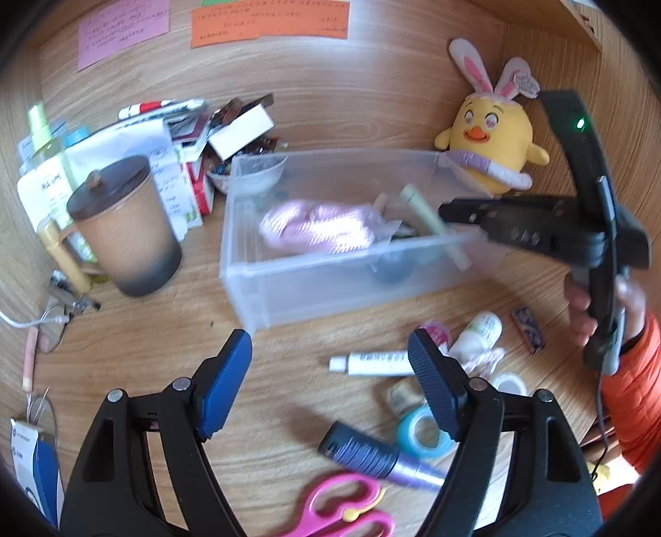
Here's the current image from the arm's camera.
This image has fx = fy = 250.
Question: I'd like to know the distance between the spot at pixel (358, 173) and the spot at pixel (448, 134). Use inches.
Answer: ~9.5 in

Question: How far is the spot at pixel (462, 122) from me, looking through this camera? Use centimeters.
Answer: ~32.6 cm

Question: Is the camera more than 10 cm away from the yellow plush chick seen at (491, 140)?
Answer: yes

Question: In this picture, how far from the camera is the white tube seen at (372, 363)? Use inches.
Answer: ~6.4 in

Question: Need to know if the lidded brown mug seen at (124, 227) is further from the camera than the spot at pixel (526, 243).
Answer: yes

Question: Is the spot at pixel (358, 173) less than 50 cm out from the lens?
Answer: yes

